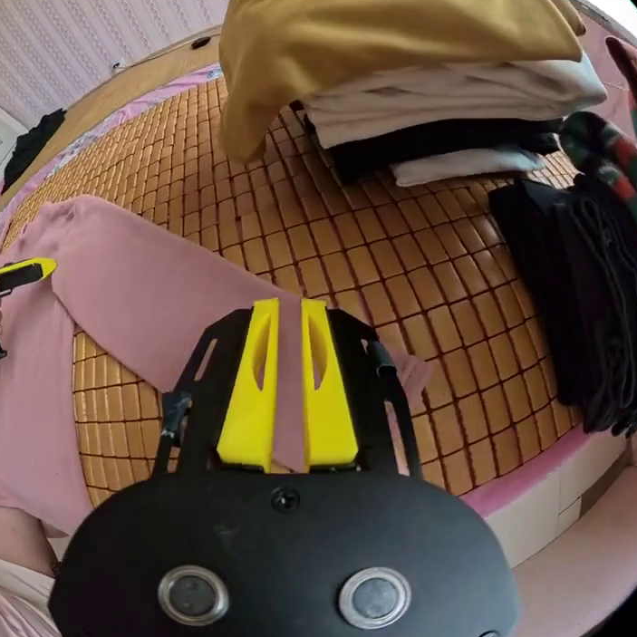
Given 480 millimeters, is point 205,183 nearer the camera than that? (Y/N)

Y

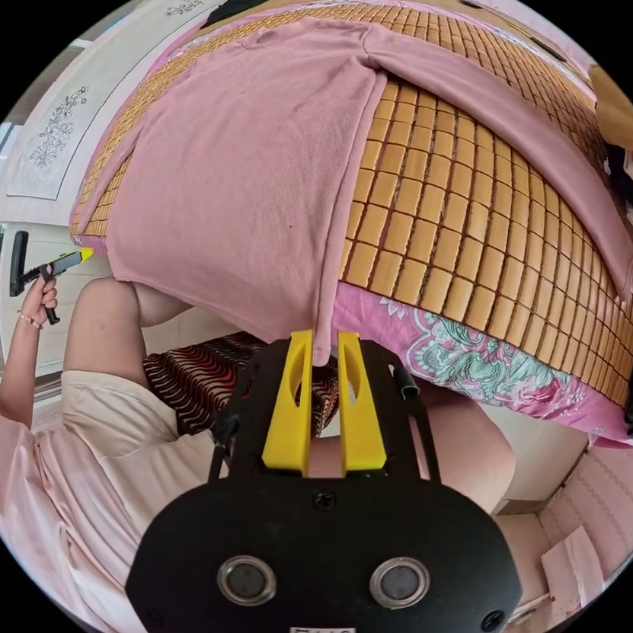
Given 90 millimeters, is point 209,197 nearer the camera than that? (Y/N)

N

